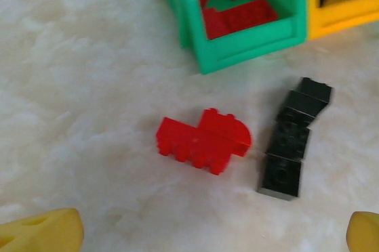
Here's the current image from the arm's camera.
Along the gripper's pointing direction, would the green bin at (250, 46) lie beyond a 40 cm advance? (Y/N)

N

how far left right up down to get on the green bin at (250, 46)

right 3.5 cm; up 2.9 cm

